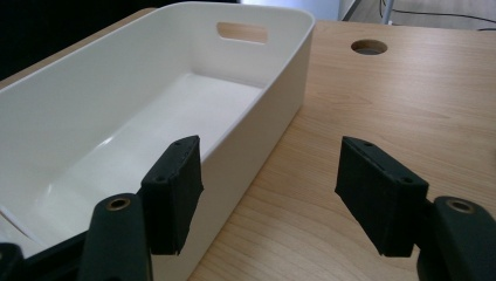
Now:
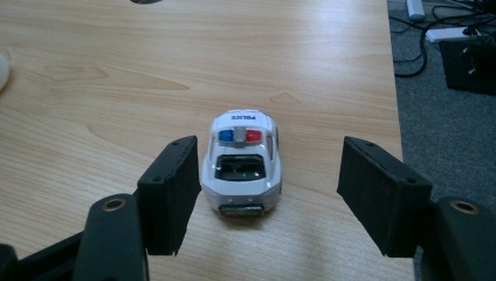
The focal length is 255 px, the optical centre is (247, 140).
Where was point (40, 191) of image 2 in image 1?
hidden
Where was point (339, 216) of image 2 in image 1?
out of view
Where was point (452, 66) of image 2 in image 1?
out of view
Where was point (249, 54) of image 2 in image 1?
[490, 97]
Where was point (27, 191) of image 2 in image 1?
hidden
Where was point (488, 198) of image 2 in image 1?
out of view
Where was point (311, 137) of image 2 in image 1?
out of view
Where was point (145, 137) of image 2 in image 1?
[433, 148]
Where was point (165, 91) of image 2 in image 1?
[429, 118]
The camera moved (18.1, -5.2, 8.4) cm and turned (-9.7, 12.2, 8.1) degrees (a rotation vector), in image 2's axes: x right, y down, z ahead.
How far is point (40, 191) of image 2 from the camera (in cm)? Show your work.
In image 1: hidden, so can't triangulate
Estimated depth ≈ 15.1 cm
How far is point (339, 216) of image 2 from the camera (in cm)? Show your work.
In image 1: out of view, so can't triangulate
Estimated depth ≈ 13.6 cm
